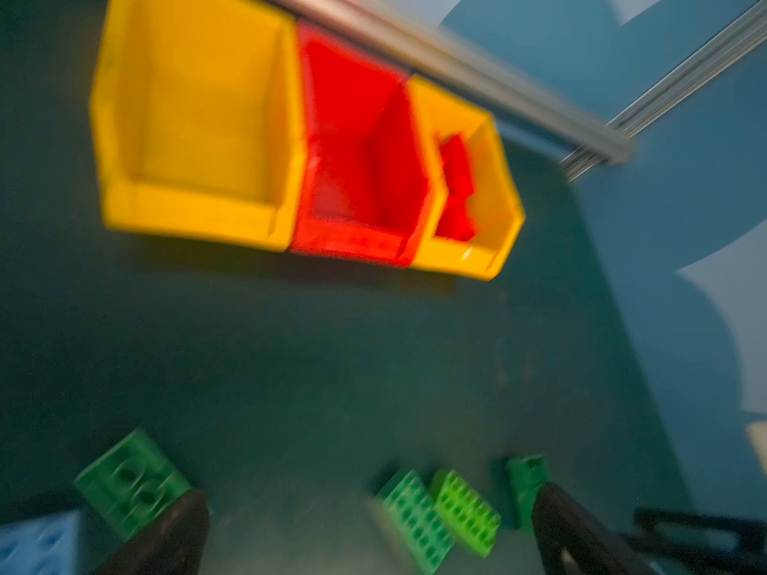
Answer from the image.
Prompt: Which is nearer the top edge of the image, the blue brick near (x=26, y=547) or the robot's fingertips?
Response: the robot's fingertips

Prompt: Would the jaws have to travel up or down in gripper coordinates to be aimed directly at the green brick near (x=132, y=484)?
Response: down

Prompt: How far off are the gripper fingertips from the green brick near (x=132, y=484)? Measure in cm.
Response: around 16.1 cm

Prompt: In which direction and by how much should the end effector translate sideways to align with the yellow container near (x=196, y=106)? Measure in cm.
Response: 15.0 cm left

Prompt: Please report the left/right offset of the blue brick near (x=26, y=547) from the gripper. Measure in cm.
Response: 16.5 cm left

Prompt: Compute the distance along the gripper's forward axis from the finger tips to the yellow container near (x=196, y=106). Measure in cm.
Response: around 28.0 cm

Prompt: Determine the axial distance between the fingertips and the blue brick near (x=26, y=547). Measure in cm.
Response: around 3.2 cm

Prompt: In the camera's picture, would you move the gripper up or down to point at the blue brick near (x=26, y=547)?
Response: down

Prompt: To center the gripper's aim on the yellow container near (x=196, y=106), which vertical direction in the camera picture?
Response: up

